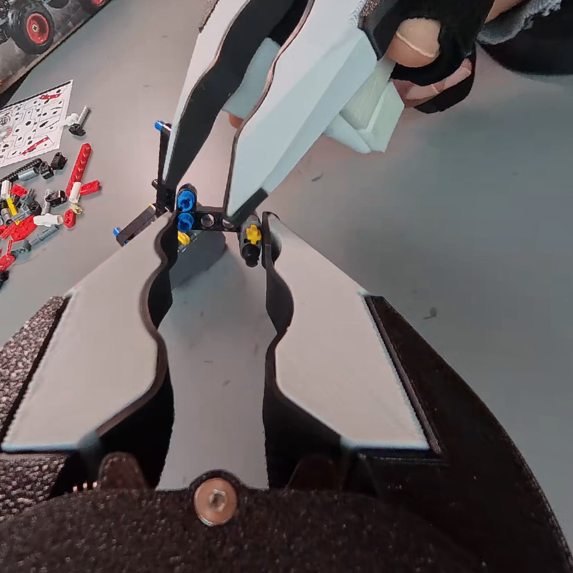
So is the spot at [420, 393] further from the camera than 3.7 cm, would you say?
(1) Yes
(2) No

1

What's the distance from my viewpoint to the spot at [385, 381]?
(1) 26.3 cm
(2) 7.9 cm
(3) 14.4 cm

2

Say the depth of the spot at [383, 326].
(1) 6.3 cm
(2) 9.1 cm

2

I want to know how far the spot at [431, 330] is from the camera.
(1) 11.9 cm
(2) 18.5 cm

2

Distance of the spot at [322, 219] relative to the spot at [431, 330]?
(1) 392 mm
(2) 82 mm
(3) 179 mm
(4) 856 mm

2

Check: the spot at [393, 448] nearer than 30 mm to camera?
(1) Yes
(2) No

2

